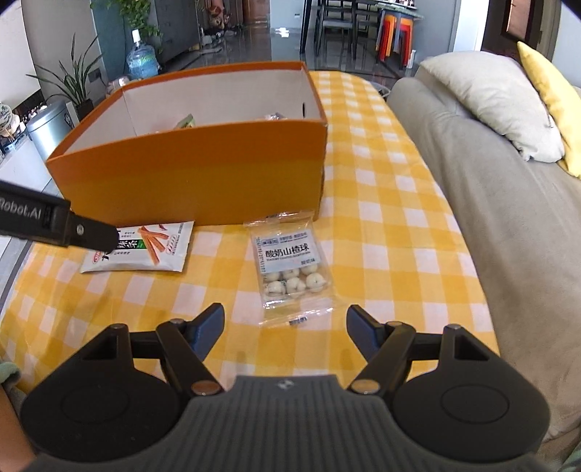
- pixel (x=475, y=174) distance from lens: 42 centimeters
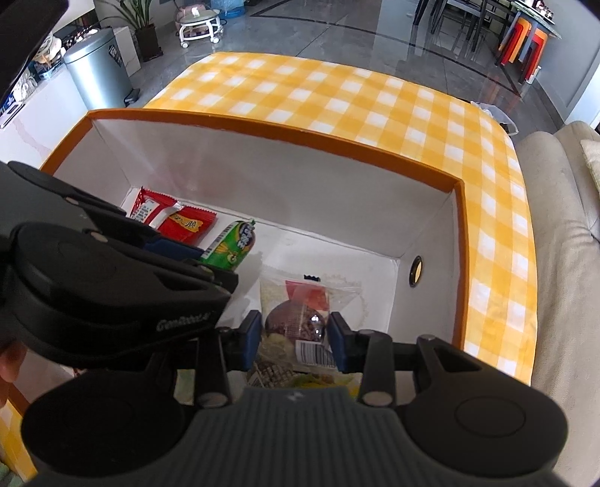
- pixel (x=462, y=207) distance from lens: 13 centimeters
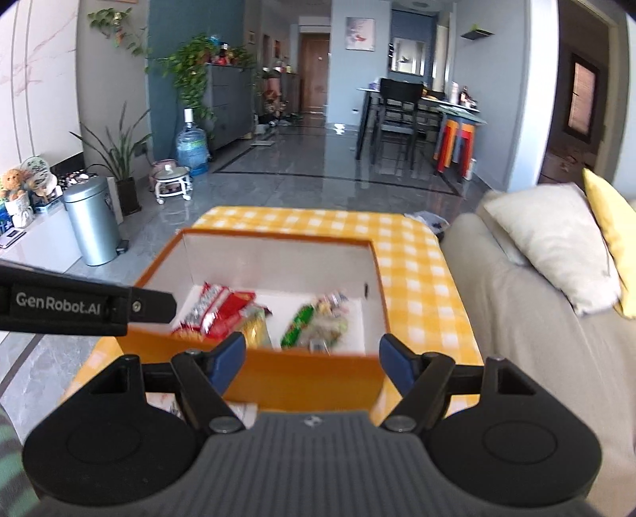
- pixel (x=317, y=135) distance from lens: 381 centimeters
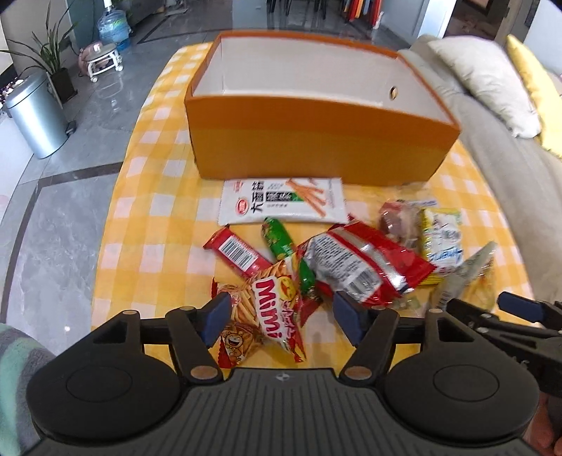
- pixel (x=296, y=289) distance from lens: 19 centimeters
